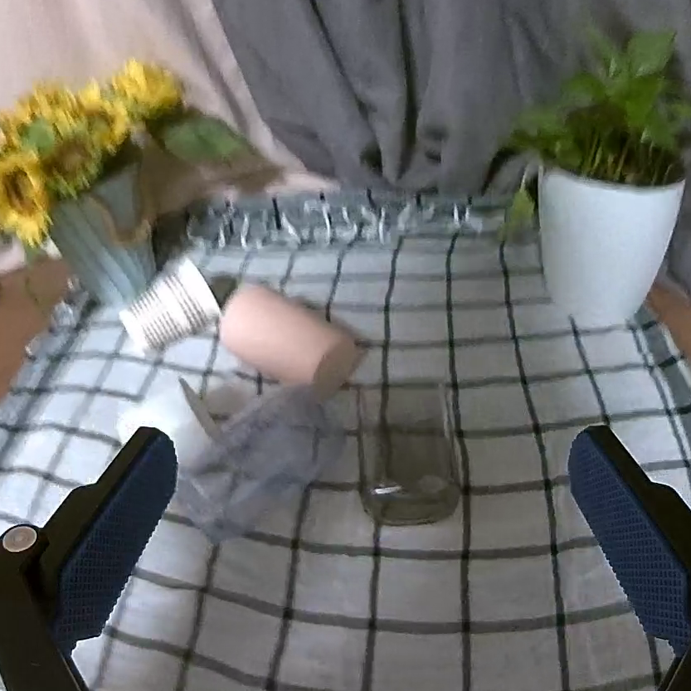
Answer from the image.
Q: If the pink cup at column 292, row 343 is towed to the right on screen, is it being pulled toward the ribbed white cup at column 174, row 312?
A: no
Q: Which side of the ribbed white cup at column 174, row 312 is the inner side, facing the pink cup at column 292, row 343, in the image, right or left?
A: right
